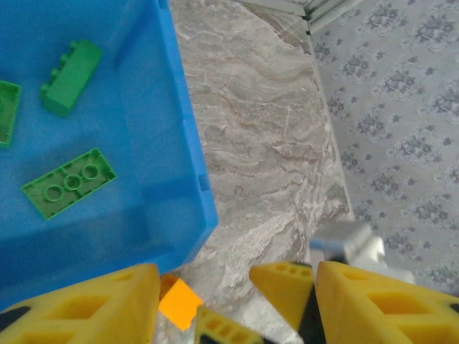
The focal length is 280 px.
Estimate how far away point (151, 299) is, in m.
0.085
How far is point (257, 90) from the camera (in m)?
0.406
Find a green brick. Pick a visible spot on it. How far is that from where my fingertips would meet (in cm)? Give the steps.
Where the fingertips would meet: at (236, 278), depth ≈ 9.3 cm
Green brick: at (54, 191), depth ≈ 22.6 cm
Forward = object depth − fingertip depth = 22.6 − 9.3 = 13.3 cm
Right of the fingertips ≈ -14.6 cm
Down from the fingertips ≈ -1.9 cm
Total distance = √(forward² + right² + down²) = √(13.3² + (-14.6)² + (-1.9)²) = 19.8 cm
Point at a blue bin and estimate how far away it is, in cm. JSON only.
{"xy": [153, 215], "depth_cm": 27.3}
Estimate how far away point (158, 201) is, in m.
0.260
